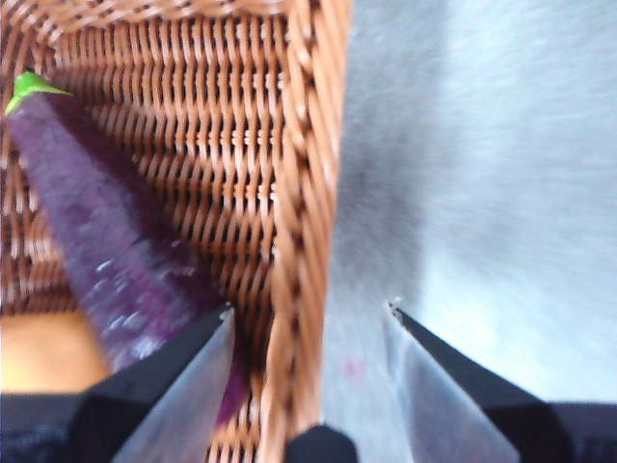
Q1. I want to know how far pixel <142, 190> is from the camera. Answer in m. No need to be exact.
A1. 0.16 m

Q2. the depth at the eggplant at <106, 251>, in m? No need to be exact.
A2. 0.15 m

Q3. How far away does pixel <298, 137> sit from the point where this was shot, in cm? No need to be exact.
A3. 12 cm

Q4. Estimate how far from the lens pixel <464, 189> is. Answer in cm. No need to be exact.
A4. 16 cm

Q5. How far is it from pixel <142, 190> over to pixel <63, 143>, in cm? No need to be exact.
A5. 4 cm

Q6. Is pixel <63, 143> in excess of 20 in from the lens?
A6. No

